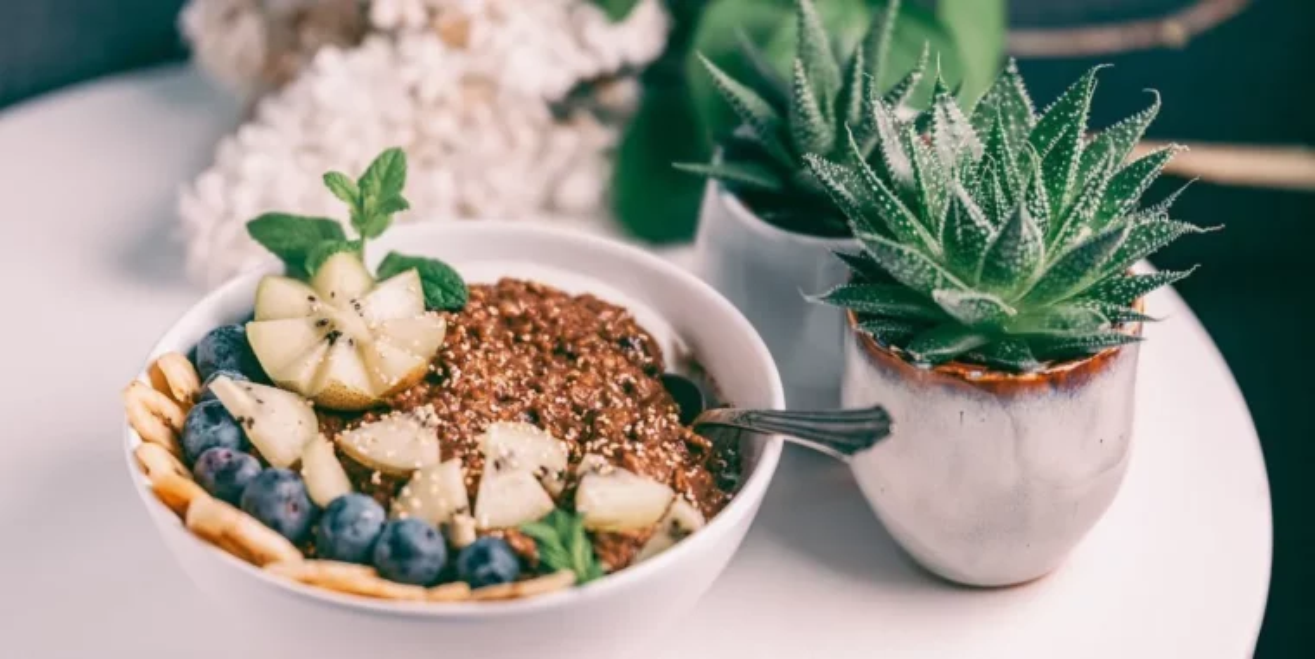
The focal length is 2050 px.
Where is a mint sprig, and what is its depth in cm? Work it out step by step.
Pixel: (367, 225)
Endpoints: (248, 222), (464, 282)
Apparent span = sqrt((464 - 248)**2 + (282 - 222)**2) = 224 px
Physical span ~ 6.2 cm
Depth = focal length * physical span / apparent span = 2050 * 6.2 / 224 = 56.7 cm
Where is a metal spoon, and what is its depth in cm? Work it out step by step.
Pixel: (786, 422)
Endpoints: (667, 390), (888, 435)
Apparent span = sqrt((888 - 667)**2 + (435 - 390)**2) = 226 px
Physical span ~ 5.5 cm
Depth = focal length * physical span / apparent span = 2050 * 5.5 / 226 = 49.9 cm
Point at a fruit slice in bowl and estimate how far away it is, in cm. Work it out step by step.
Pixel: (345, 334)
Endpoints: (248, 329), (442, 338)
Apparent span = sqrt((442 - 248)**2 + (338 - 329)**2) = 194 px
Physical span ~ 5.0 cm
Depth = focal length * physical span / apparent span = 2050 * 5.0 / 194 = 52.8 cm
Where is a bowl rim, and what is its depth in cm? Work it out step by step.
Pixel: (532, 604)
Endpoints: (137, 490), (781, 407)
Apparent span = sqrt((781 - 137)**2 + (490 - 407)**2) = 649 px
Physical span ~ 15.1 cm
Depth = focal length * physical span / apparent span = 2050 * 15.1 / 649 = 47.7 cm
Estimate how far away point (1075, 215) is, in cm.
49.9
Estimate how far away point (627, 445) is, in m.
0.516
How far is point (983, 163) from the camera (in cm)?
51.0
